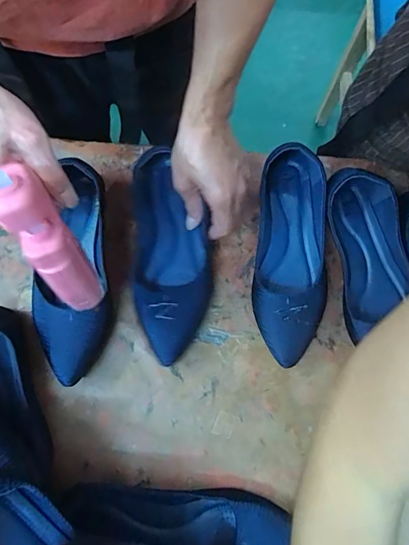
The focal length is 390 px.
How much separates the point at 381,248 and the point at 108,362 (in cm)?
36.3

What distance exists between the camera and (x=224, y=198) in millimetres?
425

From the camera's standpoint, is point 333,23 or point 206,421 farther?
point 333,23

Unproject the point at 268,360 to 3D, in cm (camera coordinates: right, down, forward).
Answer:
(7.7, 10.6, 46.7)

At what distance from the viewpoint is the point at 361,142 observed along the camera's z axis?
1.648 feet

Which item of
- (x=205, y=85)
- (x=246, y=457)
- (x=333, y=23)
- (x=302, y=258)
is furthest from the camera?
(x=333, y=23)

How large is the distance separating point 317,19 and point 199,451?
5.761 ft

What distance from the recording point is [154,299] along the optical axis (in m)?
0.46

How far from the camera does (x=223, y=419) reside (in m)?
0.45

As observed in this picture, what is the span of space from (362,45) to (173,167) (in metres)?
0.92

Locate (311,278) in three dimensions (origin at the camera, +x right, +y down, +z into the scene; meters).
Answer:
(0.131, 0.008, 0.480)

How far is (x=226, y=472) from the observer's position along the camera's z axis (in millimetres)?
431

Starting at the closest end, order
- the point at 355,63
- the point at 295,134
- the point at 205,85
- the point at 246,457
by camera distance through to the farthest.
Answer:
the point at 205,85 → the point at 246,457 → the point at 355,63 → the point at 295,134

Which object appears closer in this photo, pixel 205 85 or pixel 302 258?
pixel 205 85

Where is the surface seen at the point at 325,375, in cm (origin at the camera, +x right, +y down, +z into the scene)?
(14.2, 12.1, 46.0)

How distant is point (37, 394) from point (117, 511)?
15.5 centimetres

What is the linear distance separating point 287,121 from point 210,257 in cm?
108.2

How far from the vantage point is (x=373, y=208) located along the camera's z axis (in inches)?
19.21

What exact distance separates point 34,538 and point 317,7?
1.96 meters

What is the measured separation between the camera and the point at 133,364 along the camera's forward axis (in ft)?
1.53

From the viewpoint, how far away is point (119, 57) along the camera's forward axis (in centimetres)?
43.4

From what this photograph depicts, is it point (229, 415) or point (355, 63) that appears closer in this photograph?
point (229, 415)

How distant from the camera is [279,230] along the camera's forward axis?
49.6cm
